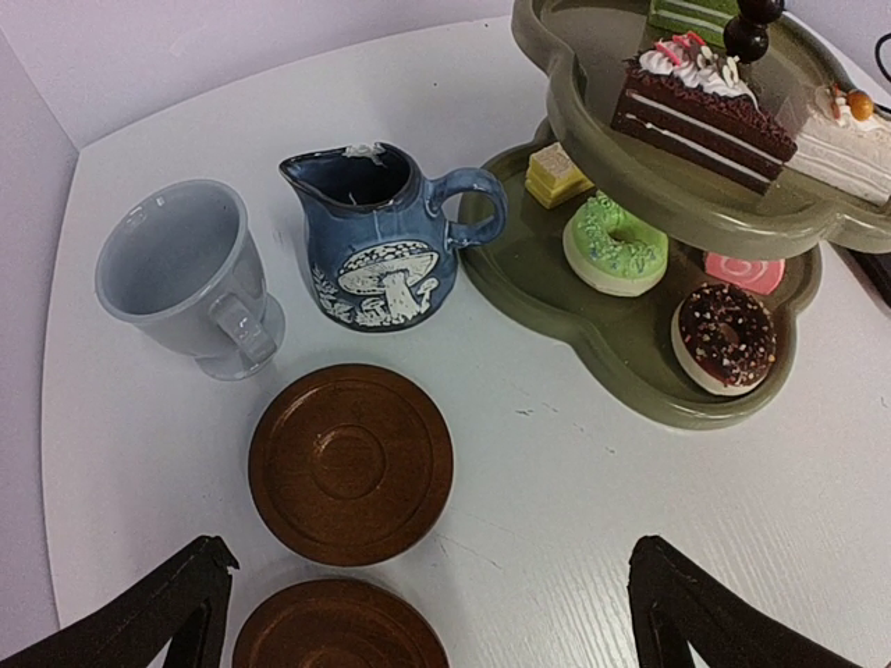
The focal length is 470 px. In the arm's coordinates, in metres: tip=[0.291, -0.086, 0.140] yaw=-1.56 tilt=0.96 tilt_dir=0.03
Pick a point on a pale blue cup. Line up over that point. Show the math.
Pale blue cup: pixel (188, 272)
Where the gripper would land: (441, 571)
Error right in the image ≈ -0.140 m
Error up in the image ≈ 0.147 m
Image right, in the arm's axes = (cos(yaw), sin(yaw)) = (cos(-1.56), sin(-1.56)) = (0.011, -1.000)
Image up, in the arm's axes = (-sin(yaw), cos(yaw)) = (1.000, 0.011)
Move = error right · image right + error up · image up = -0.140 · (0.011, -1.000) + 0.147 · (1.000, 0.011) = (0.145, 0.142) m
Target = tip + move = (0.291, -0.086) + (0.145, 0.142) = (0.436, 0.056) m
Length of the move = √(0.145² + 0.142²) = 0.203 m
Lined up before moving (within 0.02 m)? 0.203 ≥ 0.02, so no
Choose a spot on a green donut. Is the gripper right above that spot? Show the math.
Green donut: pixel (616, 244)
Where the gripper would land: (441, 571)
Error right in the image ≈ 0.105 m
Error up in the image ≈ 0.171 m
Image right, in the arm's axes = (cos(yaw), sin(yaw)) = (cos(-1.56), sin(-1.56)) = (0.011, -1.000)
Image up, in the arm's axes = (-sin(yaw), cos(yaw)) = (1.000, 0.011)
Move = error right · image right + error up · image up = 0.105 · (0.011, -1.000) + 0.171 · (1.000, 0.011) = (0.172, -0.103) m
Target = tip + move = (0.291, -0.086) + (0.172, -0.103) = (0.463, -0.189) m
Length of the move = √(0.172² + (-0.103)²) = 0.200 m
Lined up (within 0.02 m)? 0.200 ≥ 0.02, so no
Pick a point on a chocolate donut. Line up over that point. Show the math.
Chocolate donut: pixel (724, 334)
Where the gripper would land: (441, 571)
Error right in the image ≈ 0.162 m
Error up in the image ≈ 0.111 m
Image right, in the arm's axes = (cos(yaw), sin(yaw)) = (cos(-1.56), sin(-1.56)) = (0.011, -1.000)
Image up, in the arm's axes = (-sin(yaw), cos(yaw)) = (1.000, 0.011)
Move = error right · image right + error up · image up = 0.162 · (0.011, -1.000) + 0.111 · (1.000, 0.011) = (0.113, -0.161) m
Target = tip + move = (0.291, -0.086) + (0.113, -0.161) = (0.404, -0.247) m
Length of the move = √(0.113² + (-0.161)²) = 0.197 m
Lined up before moving (within 0.02 m)? 0.197 ≥ 0.02, so no
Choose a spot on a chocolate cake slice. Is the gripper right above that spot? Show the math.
Chocolate cake slice: pixel (703, 105)
Where the gripper would land: (441, 571)
Error right in the image ≈ 0.101 m
Error up in the image ≈ 0.139 m
Image right, in the arm's axes = (cos(yaw), sin(yaw)) = (cos(-1.56), sin(-1.56)) = (0.011, -1.000)
Image up, in the arm's axes = (-sin(yaw), cos(yaw)) = (1.000, 0.011)
Move = error right · image right + error up · image up = 0.101 · (0.011, -1.000) + 0.139 · (1.000, 0.011) = (0.140, -0.099) m
Target = tip + move = (0.291, -0.086) + (0.140, -0.099) = (0.431, -0.185) m
Length of the move = √(0.140² + (-0.099)²) = 0.171 m
Lined up (within 0.02 m)? 0.171 ≥ 0.02, so no
